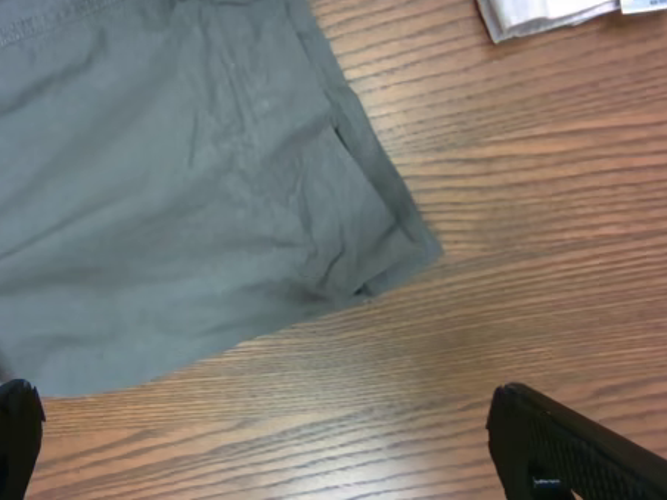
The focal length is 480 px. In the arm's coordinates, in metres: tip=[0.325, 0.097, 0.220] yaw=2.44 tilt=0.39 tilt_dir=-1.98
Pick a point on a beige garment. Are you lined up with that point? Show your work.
Beige garment: pixel (536, 0)
Going straight down, the gripper lands at: (306, 267)
Gap right in the picture ≈ 0.128 m
Gap up in the picture ≈ 0.155 m
Picture right, in the arm's axes = (cos(yaw), sin(yaw)) = (cos(2.44), sin(2.44)) = (-0.764, 0.645)
Picture up, in the arm's axes = (-sin(yaw), cos(yaw)) = (-0.645, -0.764)
Move = gap right * picture right + gap up * picture up = 0.128 * (-0.764, 0.645) + 0.155 * (-0.645, -0.764) = (-0.198, -0.036) m
Goal = tip + move = (0.325, 0.097) + (-0.198, -0.036) = (0.127, 0.061) m
Distance to move = sqrt((-0.198)^2 + (-0.036)^2) = 0.201 m
Lined up (within 0.02 m)? 0.201 >= 0.02, so no
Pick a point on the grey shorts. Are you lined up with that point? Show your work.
Grey shorts: pixel (102, 195)
Going straight down, the gripper lands at: (306, 267)
Gap right in the picture ≈ -0.145 m
Gap up in the picture ≈ 0.048 m
Picture right, in the arm's axes = (cos(yaw), sin(yaw)) = (cos(2.44), sin(2.44)) = (-0.764, 0.645)
Picture up, in the arm's axes = (-sin(yaw), cos(yaw)) = (-0.645, -0.764)
Move = gap right * picture right + gap up * picture up = -0.145 * (-0.764, 0.645) + 0.048 * (-0.645, -0.764) = (0.080, -0.130) m
Goal = tip + move = (0.325, 0.097) + (0.080, -0.130) = (0.405, -0.033) m
Distance to move = sqrt(0.080^2 + (-0.130)^2) = 0.153 m
Lined up (within 0.02 m)? 0.153 >= 0.02, so no
